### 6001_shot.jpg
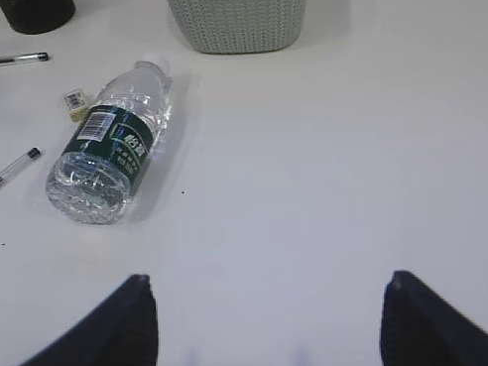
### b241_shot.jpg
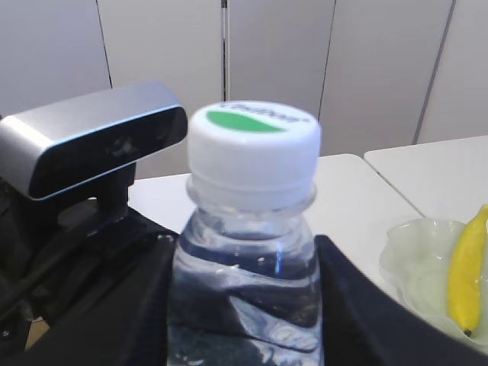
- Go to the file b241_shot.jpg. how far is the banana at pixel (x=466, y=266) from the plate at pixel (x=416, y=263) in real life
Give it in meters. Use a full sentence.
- Taking depth into account, the plate at pixel (x=416, y=263) and the banana at pixel (x=466, y=266) are 0.072 m apart.
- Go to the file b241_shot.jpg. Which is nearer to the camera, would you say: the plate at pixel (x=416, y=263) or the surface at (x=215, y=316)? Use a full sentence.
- When the plate at pixel (x=416, y=263) and the surface at (x=215, y=316) are compared by distance to the camera, the closer is the surface at (x=215, y=316).
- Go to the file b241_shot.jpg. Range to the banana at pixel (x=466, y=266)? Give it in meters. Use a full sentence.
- From the lens, the banana at pixel (x=466, y=266) is about 0.557 m away.
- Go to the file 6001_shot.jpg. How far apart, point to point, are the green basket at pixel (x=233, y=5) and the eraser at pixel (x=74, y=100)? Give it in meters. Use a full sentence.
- Measured in 3D, the distance from the green basket at pixel (x=233, y=5) to the eraser at pixel (x=74, y=100) is 0.182 m.
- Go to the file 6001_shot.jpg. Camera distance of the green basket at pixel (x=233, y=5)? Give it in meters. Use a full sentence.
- The green basket at pixel (x=233, y=5) sits 0.474 m from the camera.
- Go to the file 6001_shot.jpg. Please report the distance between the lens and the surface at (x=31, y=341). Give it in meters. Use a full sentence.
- The surface at (x=31, y=341) appears at a camera distance of 0.354 m.
